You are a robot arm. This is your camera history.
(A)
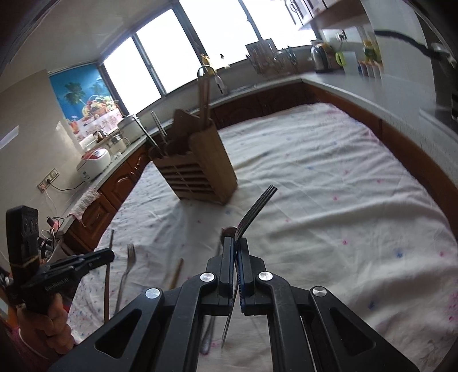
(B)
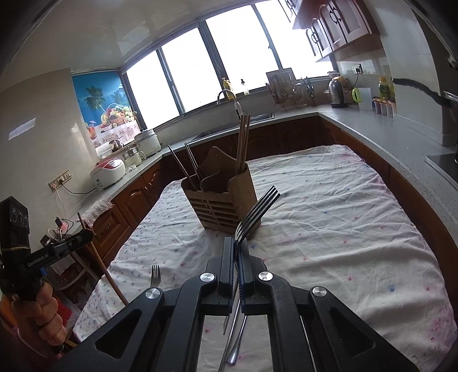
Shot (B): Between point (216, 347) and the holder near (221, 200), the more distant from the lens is the holder near (221, 200).
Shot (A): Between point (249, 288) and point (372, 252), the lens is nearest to point (249, 288).
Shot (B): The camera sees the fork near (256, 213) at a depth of 4.5 inches.
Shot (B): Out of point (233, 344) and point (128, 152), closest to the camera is point (233, 344).
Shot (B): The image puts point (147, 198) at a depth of 53.0 inches.
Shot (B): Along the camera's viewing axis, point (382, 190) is 12.5 inches out.
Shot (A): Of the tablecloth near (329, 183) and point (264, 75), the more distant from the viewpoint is point (264, 75).
